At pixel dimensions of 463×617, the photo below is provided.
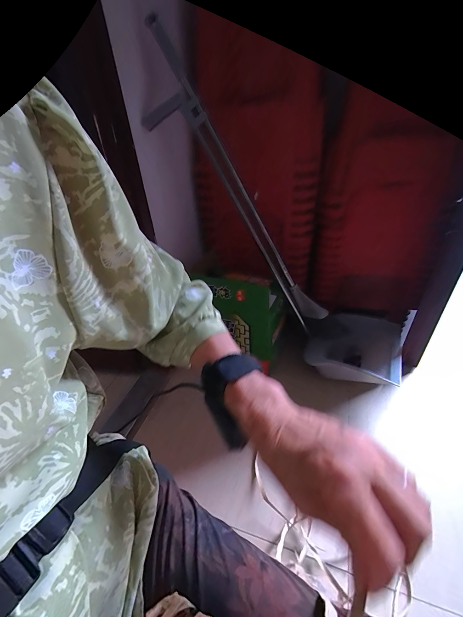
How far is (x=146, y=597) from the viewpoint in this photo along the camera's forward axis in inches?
9.51

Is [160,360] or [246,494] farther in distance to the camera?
[246,494]

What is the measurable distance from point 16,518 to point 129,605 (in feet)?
0.475

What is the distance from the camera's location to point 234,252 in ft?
3.204

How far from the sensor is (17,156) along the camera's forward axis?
154 mm

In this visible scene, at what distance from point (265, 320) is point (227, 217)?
14.05 inches

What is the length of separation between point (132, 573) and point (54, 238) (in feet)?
0.954

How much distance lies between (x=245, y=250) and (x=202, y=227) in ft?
0.758

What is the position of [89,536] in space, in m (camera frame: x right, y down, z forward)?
(-0.114, 0.183, 0.225)

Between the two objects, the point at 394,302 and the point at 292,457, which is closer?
the point at 292,457

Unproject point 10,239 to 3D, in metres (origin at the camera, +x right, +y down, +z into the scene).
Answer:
(-0.127, -0.039, 0.161)

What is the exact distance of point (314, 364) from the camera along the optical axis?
3.024 ft

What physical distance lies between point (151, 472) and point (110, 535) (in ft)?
0.217

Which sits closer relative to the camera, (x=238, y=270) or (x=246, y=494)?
(x=246, y=494)

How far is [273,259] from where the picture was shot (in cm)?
85.6

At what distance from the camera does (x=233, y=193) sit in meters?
0.770

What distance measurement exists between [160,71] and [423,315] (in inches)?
43.72

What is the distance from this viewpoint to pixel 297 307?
0.922 meters

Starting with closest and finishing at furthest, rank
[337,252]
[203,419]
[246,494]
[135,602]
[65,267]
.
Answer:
[65,267] < [135,602] < [246,494] < [203,419] < [337,252]

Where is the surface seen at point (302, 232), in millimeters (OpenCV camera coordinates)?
(231, -246, 910)

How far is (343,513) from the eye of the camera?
169 mm

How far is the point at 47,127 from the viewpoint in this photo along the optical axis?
167 mm

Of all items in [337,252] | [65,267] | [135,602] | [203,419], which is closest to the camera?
[65,267]
